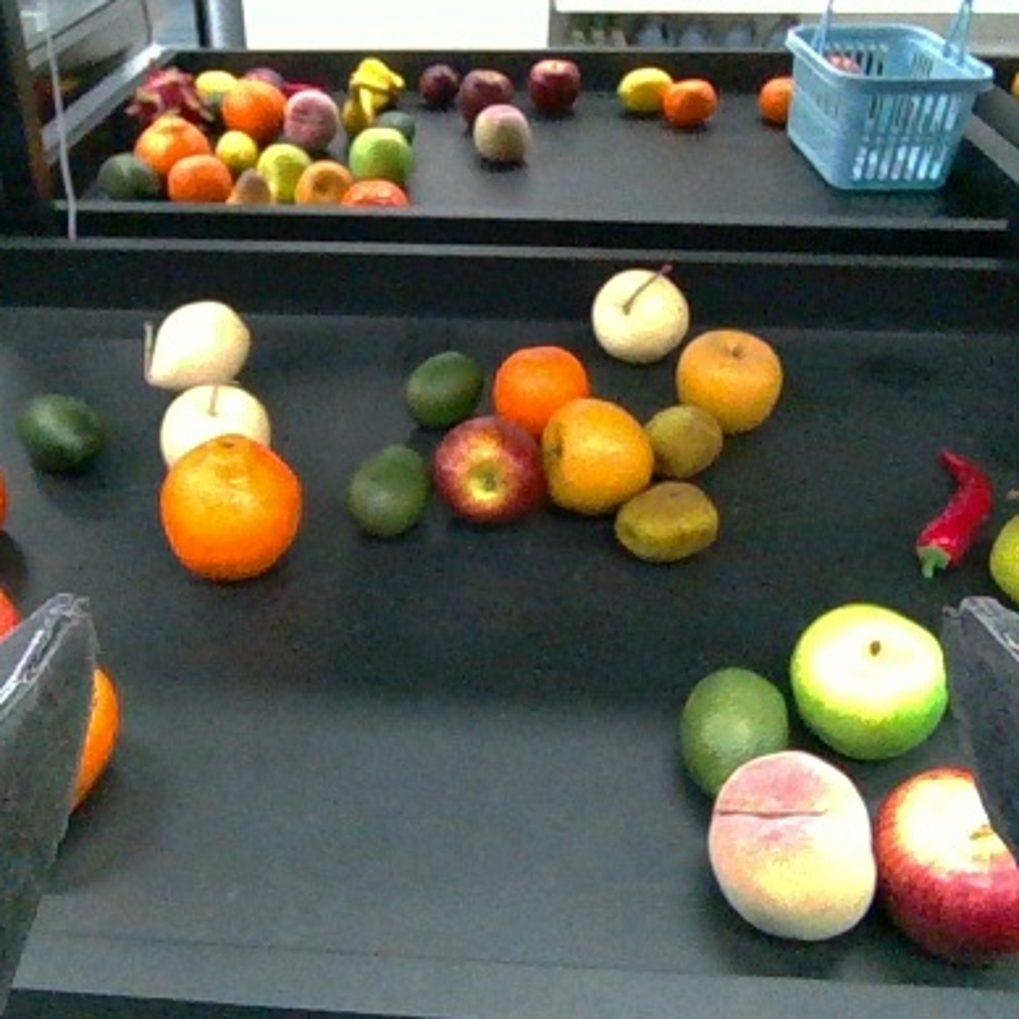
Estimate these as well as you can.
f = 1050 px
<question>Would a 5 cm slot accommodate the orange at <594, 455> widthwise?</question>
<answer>No.</answer>
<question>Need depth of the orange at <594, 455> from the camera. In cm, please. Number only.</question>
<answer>75.6</answer>
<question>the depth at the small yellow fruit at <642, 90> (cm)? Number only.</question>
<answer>166.9</answer>
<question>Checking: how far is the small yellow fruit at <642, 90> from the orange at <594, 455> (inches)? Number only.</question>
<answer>42.6</answer>
